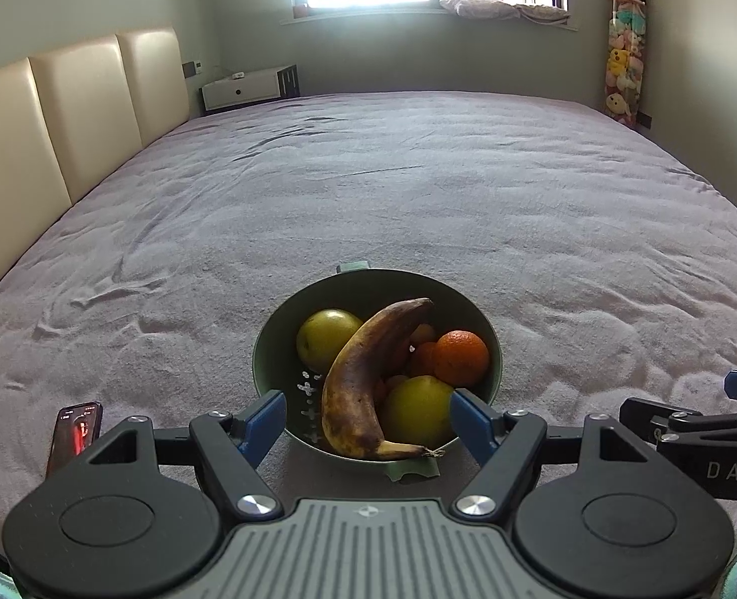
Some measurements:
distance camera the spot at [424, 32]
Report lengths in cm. 179.0 cm.
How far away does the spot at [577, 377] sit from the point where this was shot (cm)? 32.5 cm.
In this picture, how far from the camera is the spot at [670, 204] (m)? 0.598 m.
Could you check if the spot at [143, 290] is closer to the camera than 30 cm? No.
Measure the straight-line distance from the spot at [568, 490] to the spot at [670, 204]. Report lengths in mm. 857 mm.
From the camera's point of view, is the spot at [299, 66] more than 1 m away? Yes.
